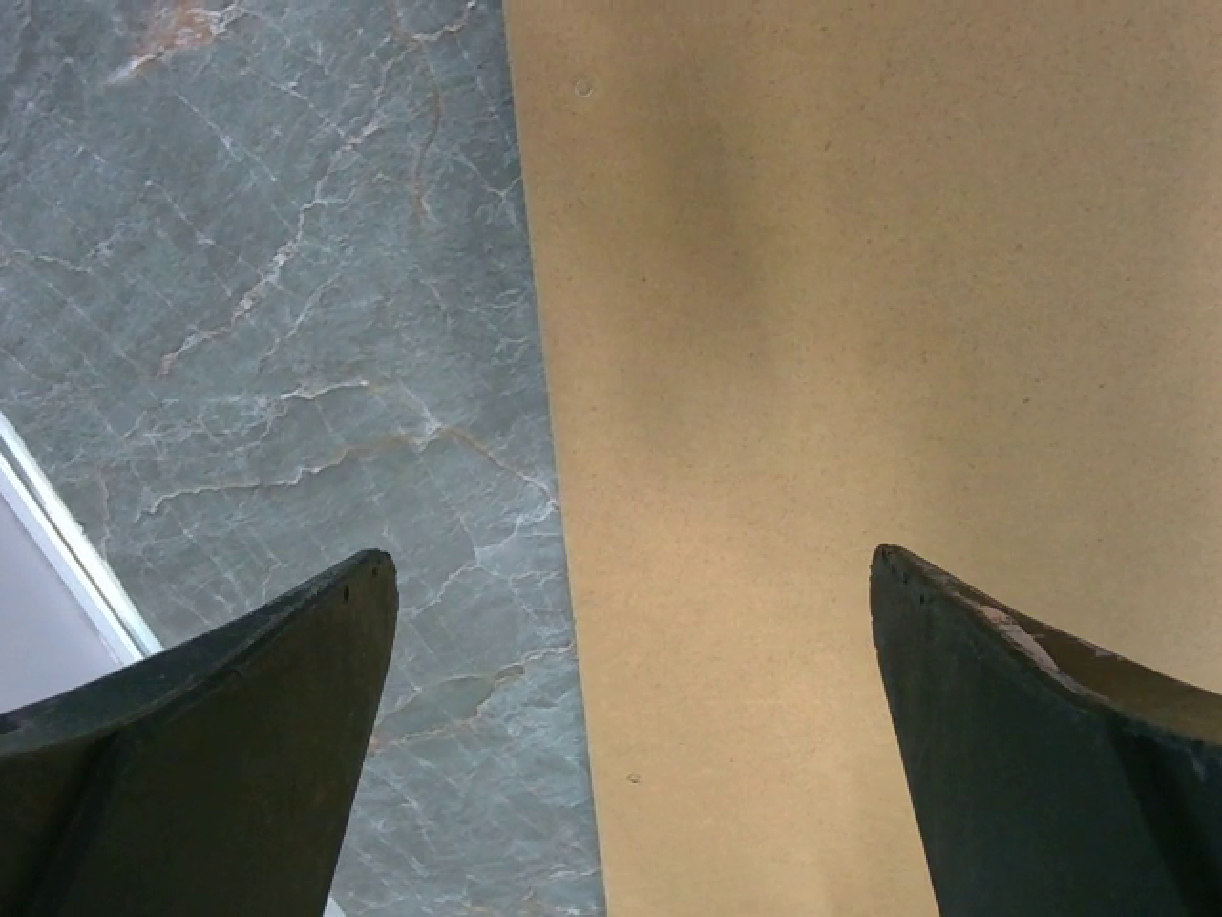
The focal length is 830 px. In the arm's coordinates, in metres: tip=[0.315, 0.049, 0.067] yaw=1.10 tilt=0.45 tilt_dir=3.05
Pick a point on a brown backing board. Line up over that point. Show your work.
Brown backing board: pixel (988, 256)
Where the gripper would land: (669, 438)
Gap right in the image ≈ 0.065 m
Gap up in the image ≈ 0.045 m
Image right, in the arm's axes = (cos(yaw), sin(yaw)) = (cos(1.10), sin(1.10)) = (0.454, 0.891)
Image up, in the arm's axes = (-sin(yaw), cos(yaw)) = (-0.891, 0.454)
Move = gap right · image right + gap up · image up = 0.065 · (0.454, 0.891) + 0.045 · (-0.891, 0.454) = (-0.011, 0.078) m
New position = tip + move = (0.315, 0.049) + (-0.011, 0.078) = (0.304, 0.127) m
Distance to move = √((-0.011)² + 0.078²) = 0.079 m
Lined up before the move (within 0.02 m)? 0.079 ≥ 0.02, so no
